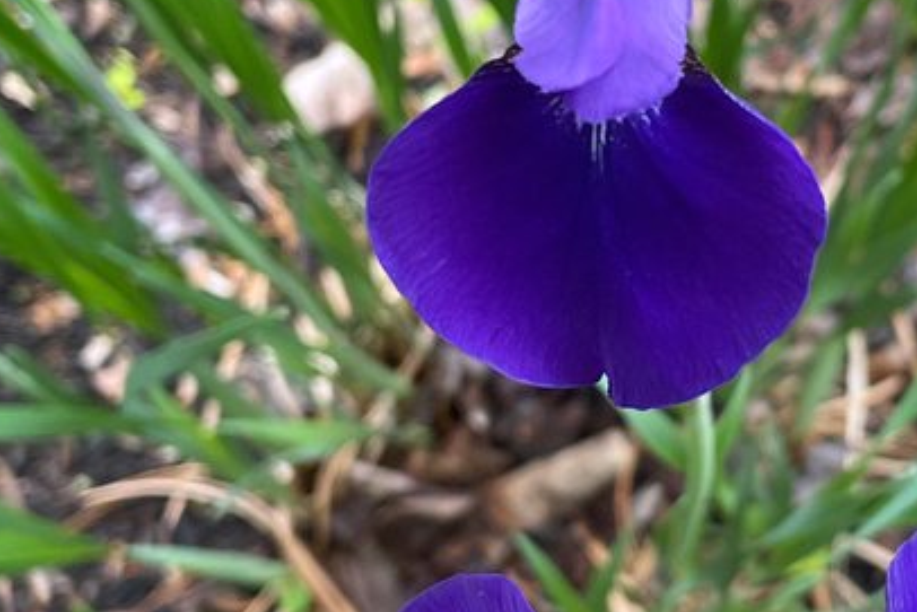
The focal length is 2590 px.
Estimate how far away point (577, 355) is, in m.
0.250
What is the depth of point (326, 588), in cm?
43.1
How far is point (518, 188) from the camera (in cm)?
25.0
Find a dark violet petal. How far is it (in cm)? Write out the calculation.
Location: (597, 233)
Endpoints: (369, 206), (809, 260)
Apparent size = sqrt((809 - 369)^2 + (260 - 206)^2) = 443 px
Real size ≈ 4.2 cm
Distance from the camera = focal length * real size / apparent size = 2590 * 4.2 / 443 = 24.6 cm
